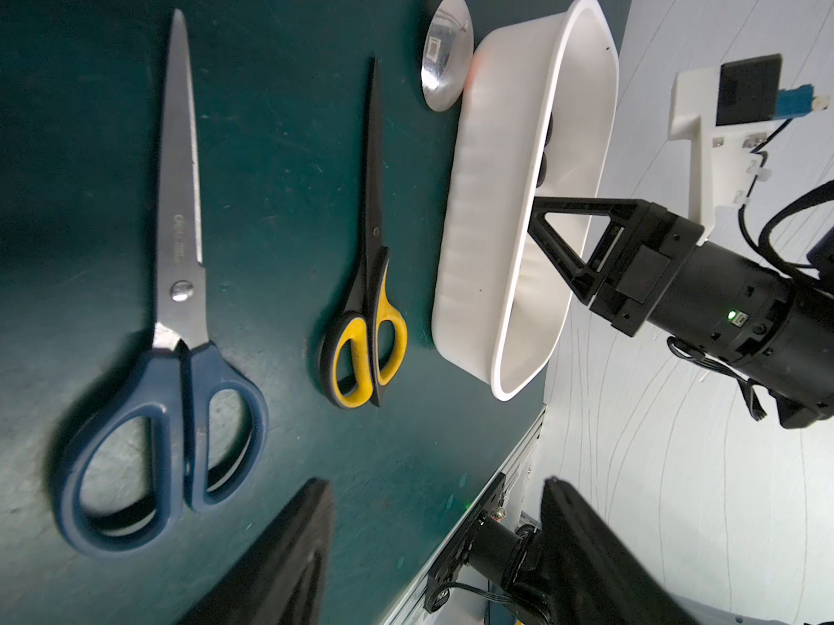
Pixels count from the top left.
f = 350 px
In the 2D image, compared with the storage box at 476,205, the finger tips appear lower.
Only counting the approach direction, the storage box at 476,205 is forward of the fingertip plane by 15.8 centimetres.
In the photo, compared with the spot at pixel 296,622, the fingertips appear higher.
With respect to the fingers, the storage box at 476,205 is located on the right.
